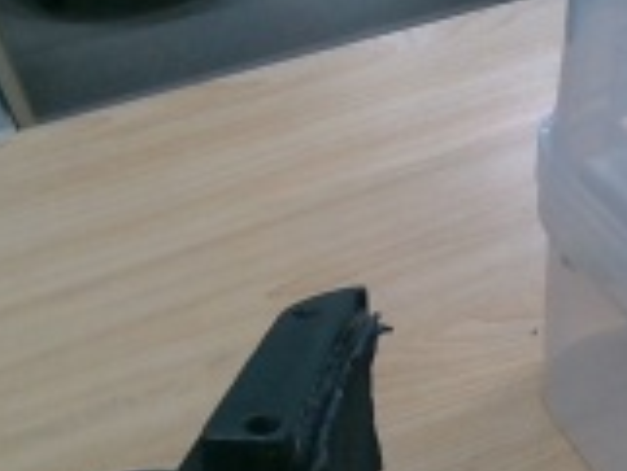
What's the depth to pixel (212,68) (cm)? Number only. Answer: 172.4
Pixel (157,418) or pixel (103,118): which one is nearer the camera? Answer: pixel (157,418)
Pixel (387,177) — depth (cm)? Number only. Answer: 42.2
